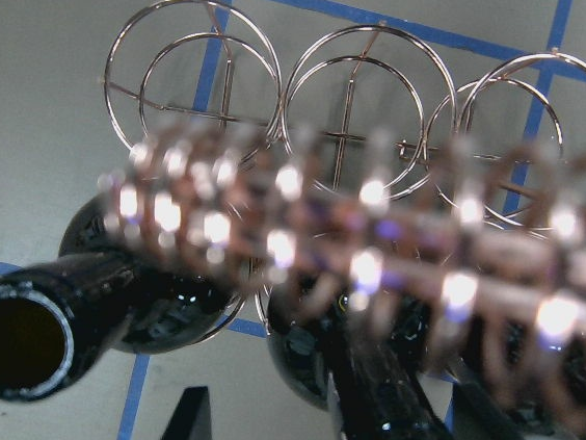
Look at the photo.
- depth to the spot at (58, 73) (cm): 34.5
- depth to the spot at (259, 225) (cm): 15.5
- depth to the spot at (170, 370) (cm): 36.1
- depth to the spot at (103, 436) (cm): 36.5
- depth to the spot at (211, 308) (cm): 19.5
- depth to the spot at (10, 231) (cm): 35.3
